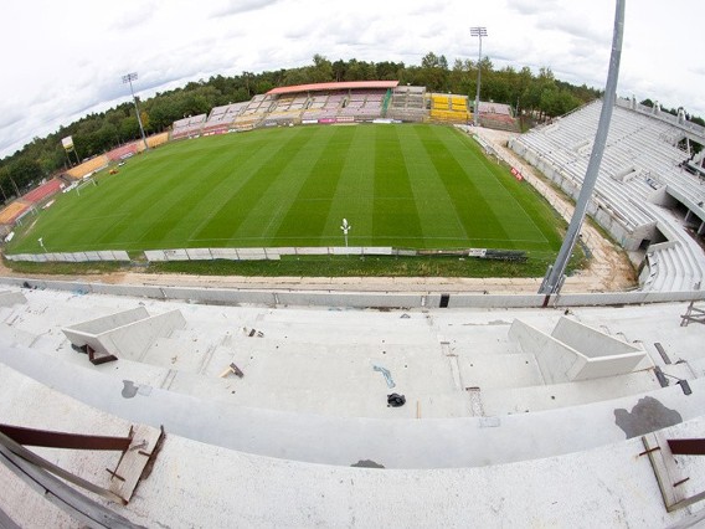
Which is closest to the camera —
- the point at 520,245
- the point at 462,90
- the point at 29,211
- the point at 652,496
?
the point at 652,496

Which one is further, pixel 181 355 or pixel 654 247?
pixel 654 247

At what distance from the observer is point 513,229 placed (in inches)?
1065

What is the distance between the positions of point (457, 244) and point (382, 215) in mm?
6701

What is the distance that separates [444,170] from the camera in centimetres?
3744

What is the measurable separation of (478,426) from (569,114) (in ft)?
193

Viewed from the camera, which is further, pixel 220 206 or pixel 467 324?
pixel 220 206

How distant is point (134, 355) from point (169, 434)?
7026 mm

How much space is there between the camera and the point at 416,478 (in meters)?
3.59

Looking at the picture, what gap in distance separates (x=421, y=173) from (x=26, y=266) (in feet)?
117

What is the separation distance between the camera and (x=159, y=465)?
3.62 m

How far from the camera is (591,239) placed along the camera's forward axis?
85.2 ft

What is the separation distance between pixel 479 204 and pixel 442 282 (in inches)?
457

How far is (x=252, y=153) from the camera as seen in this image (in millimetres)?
47892

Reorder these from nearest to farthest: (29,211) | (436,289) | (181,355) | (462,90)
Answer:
(181,355)
(436,289)
(29,211)
(462,90)

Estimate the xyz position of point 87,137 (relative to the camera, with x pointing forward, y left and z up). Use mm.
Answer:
(68285, 48633, 23352)

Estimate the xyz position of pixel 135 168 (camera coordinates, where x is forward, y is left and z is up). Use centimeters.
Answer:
(5172, 3006, 1335)

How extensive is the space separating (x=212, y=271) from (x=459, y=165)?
26573 millimetres

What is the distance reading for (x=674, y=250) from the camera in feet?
74.4

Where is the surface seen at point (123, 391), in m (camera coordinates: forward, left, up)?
(4.86, 2.99, -1.66)

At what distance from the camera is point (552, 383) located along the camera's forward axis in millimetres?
8208

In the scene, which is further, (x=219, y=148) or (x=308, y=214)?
(x=219, y=148)

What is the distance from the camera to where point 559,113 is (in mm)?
55000
